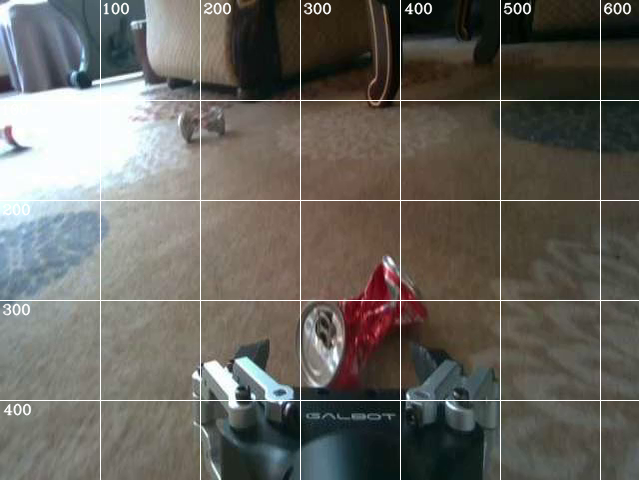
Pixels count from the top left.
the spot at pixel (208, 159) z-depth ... 71.3 centimeters
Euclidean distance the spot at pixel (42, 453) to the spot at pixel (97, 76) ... 255.4 centimeters
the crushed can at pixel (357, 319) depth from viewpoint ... 26.1 centimeters
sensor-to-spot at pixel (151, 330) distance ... 32.0 centimeters
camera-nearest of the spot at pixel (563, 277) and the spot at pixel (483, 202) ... the spot at pixel (563, 277)
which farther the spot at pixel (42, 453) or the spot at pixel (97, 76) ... the spot at pixel (97, 76)
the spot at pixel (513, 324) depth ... 27.6 centimeters
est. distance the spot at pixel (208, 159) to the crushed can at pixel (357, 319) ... 56.4 centimeters
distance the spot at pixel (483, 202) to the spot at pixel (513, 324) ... 19.8 centimeters
